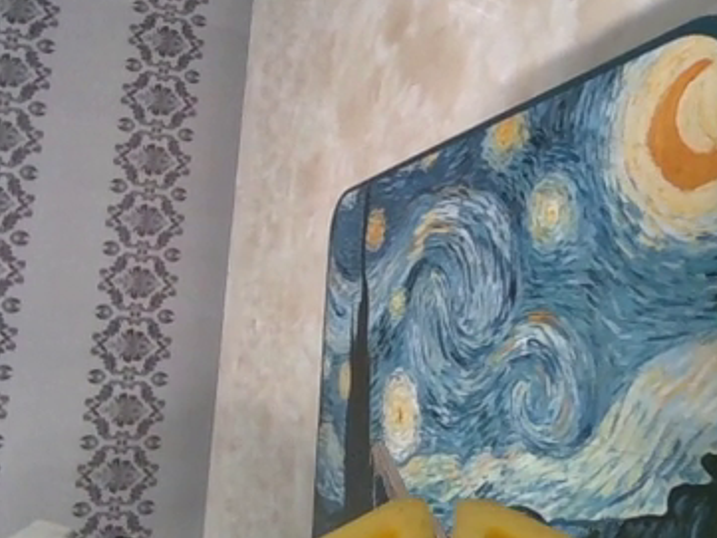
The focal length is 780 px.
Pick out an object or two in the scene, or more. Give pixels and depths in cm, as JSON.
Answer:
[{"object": "thin silvery shaft", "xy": [388, 475], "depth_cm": 20.4}, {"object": "painted lid", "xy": [571, 340], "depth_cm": 13.8}]

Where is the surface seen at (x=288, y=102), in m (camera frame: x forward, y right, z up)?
(0.605, -0.052, 0.128)

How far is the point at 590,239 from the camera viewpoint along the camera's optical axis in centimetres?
13.5

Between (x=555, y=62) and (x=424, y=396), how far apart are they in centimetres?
15.1

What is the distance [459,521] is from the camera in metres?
0.09

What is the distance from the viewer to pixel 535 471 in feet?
0.47

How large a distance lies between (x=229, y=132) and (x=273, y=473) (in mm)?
385

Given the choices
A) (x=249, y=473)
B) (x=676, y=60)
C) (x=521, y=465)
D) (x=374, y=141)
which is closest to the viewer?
(x=676, y=60)

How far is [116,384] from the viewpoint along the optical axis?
2.459ft

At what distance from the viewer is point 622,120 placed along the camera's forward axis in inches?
5.09

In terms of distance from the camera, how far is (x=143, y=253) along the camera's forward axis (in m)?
0.77

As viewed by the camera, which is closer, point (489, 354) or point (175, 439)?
point (489, 354)

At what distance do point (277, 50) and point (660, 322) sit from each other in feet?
1.90

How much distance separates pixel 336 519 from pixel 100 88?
2.056ft

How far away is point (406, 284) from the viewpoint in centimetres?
20.4

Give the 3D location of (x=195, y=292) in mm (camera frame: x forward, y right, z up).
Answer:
(780, -156, -23)

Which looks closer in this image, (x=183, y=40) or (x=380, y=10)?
(x=380, y=10)

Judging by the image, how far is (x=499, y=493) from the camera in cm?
15.4
